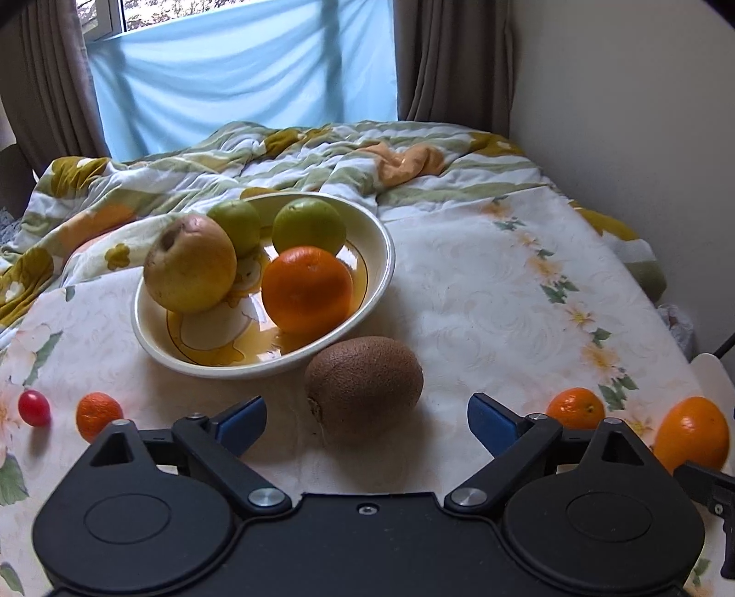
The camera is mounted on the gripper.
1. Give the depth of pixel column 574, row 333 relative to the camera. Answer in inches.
Roughly 8.4 inches.
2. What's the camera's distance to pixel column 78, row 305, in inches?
Roughly 9.9 inches.
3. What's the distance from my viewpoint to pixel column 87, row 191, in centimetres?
Roughly 65.8 centimetres.
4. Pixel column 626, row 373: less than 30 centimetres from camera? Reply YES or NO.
YES.
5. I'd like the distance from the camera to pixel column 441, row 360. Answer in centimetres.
Roughly 20.4 centimetres.
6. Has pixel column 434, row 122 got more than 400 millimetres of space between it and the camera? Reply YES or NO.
YES.
